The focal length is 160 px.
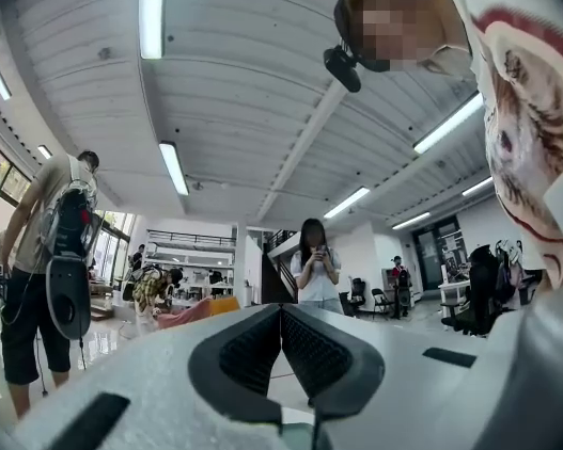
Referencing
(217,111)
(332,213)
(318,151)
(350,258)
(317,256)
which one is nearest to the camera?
(317,256)

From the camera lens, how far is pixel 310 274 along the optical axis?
1330 millimetres

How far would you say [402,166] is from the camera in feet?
8.348

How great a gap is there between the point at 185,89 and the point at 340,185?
3021 millimetres

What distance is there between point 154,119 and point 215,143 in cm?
88.5

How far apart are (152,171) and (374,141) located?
3809 millimetres

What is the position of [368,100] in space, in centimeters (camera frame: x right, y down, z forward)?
(103.7, -148.8, 150.9)

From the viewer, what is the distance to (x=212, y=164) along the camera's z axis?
98.68 inches

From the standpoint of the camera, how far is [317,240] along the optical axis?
144.7 centimetres

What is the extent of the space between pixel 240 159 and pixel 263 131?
0.655 meters

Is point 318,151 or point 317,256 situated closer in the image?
point 317,256

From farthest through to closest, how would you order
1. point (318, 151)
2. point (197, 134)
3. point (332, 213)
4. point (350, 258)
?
point (350, 258)
point (332, 213)
point (318, 151)
point (197, 134)

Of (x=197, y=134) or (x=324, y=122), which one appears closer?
(x=324, y=122)

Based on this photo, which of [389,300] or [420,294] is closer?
[389,300]

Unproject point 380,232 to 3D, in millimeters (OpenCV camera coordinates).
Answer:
(3103, 249, 4583)

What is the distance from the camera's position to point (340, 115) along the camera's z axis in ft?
5.718

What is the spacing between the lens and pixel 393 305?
11.718ft

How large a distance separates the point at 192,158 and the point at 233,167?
27.44 inches

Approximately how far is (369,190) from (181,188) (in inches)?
126.87

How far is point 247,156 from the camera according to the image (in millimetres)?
2402

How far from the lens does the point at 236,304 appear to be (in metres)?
1.891

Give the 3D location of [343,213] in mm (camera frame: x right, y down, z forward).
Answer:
(1600, -291, 4007)

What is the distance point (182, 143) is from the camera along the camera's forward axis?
2.005 metres
